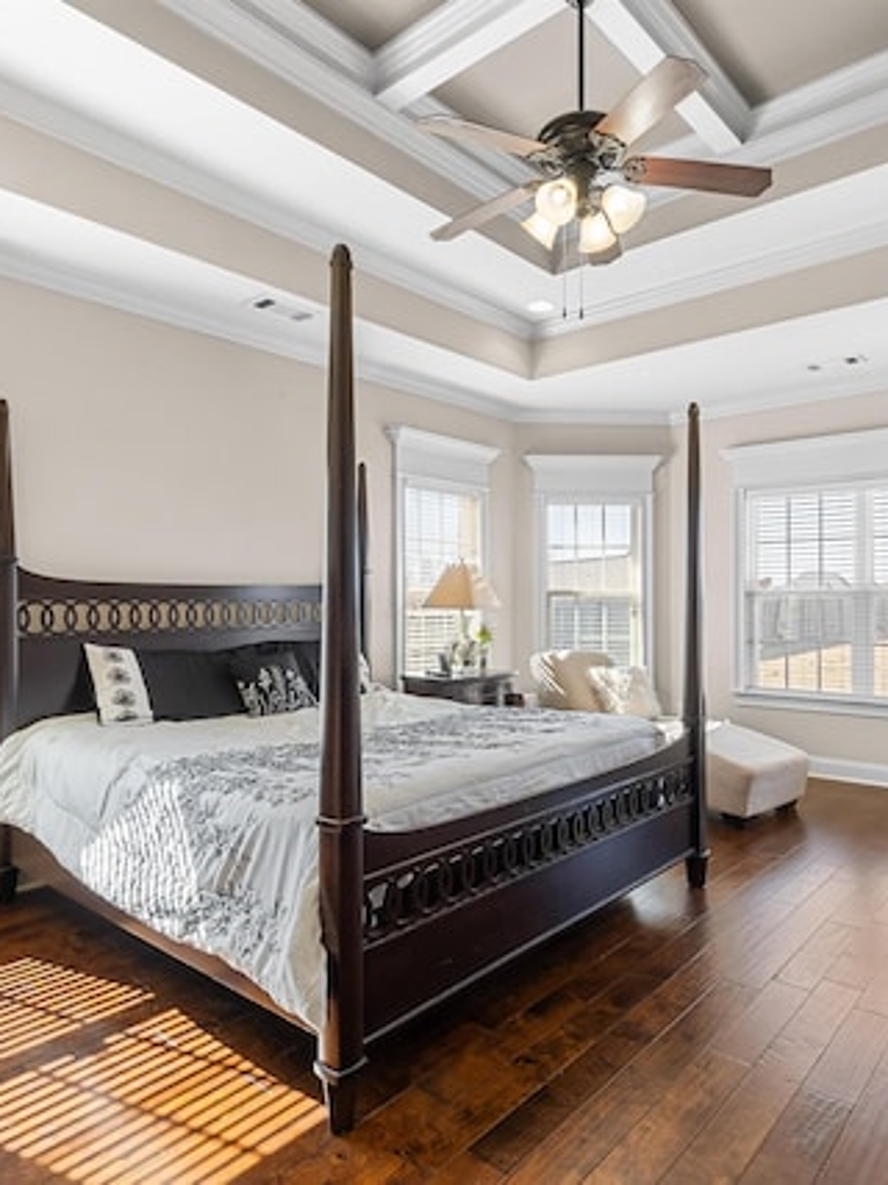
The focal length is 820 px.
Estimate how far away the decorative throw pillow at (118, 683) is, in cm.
350.4
